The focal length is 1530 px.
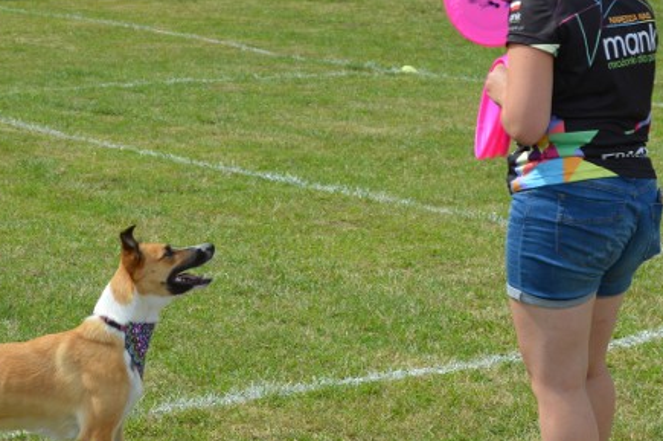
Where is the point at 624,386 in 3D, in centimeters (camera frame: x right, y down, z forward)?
(127, 72, 664)

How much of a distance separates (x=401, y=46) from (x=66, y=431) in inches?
559

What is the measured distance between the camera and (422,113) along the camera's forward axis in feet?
45.5

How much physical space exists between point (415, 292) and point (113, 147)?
4.51 meters

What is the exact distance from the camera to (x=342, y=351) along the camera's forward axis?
7.06m

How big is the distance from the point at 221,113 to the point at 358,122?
4.15 feet

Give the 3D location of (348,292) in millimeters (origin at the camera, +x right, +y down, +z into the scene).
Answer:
(88, 377, 8038)

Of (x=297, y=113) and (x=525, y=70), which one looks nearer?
(x=525, y=70)

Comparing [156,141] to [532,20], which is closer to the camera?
[532,20]

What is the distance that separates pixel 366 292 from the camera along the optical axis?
26.5 feet

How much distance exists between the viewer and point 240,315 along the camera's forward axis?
758cm

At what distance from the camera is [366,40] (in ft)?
63.1

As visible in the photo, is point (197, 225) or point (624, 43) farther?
point (197, 225)

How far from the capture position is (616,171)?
14.7ft

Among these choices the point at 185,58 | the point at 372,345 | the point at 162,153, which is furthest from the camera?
the point at 185,58

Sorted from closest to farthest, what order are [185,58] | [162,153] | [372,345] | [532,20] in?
[532,20] < [372,345] < [162,153] < [185,58]

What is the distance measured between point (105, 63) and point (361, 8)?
6510 mm

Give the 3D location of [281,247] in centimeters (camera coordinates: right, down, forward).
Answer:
(-29, 16, 893)

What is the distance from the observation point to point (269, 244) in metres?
9.00

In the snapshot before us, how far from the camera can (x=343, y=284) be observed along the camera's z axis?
8194 mm

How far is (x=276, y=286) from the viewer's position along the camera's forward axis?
8.11 metres

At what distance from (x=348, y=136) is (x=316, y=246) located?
3741 mm

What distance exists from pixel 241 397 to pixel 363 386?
0.54 meters
